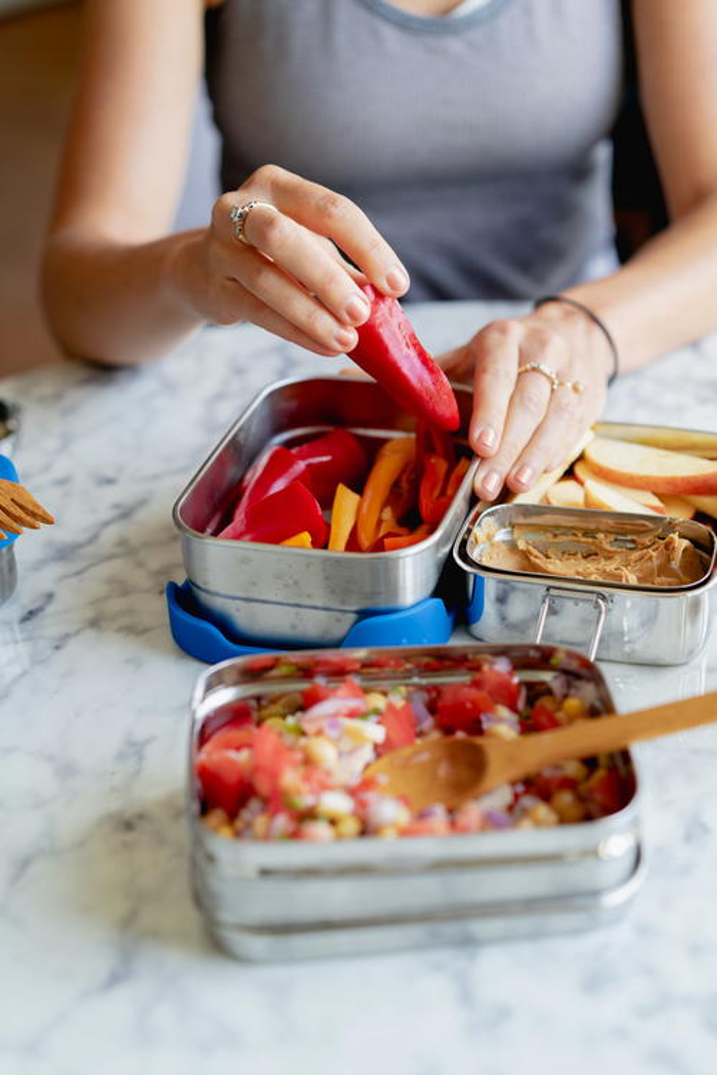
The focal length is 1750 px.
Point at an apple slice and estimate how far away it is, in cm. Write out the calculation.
Location: (624, 490)
Edge pixels: (572, 467), (664, 508)
Apparent size = √((664 − 572)² + (508 − 467)²) = 101 px
Real size ≈ 4.3 cm
Depth = focal length × real size / apparent size = 1750 × 4.3 / 101 = 74.5 cm
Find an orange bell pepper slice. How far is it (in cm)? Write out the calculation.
Location: (382, 486)
Edge pixels: (359, 545), (402, 437)
Apparent size = √((402 − 359)² + (545 − 437)²) = 116 px
Real size ≈ 5.0 cm
Depth = focal length × real size / apparent size = 1750 × 5.0 / 116 = 75.4 cm
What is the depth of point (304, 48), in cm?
95.0
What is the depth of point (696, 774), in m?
0.639
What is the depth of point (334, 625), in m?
0.687
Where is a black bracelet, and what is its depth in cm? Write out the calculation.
Location: (594, 320)
Edge pixels: (557, 295), (618, 371)
Apparent size = √((618 − 557)² + (371 − 295)²) = 97 px
Real size ≈ 4.8 cm
Depth = focal length × real size / apparent size = 1750 × 4.8 / 97 = 86.6 cm
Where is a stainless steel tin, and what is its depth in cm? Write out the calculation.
Location: (407, 867)
Edge pixels: (192, 850), (640, 846)
Apparent size = √((640 − 192)² + (850 − 846)²) = 448 px
Real size ≈ 14.4 cm
Depth = focal length × real size / apparent size = 1750 × 14.4 / 448 = 56.2 cm
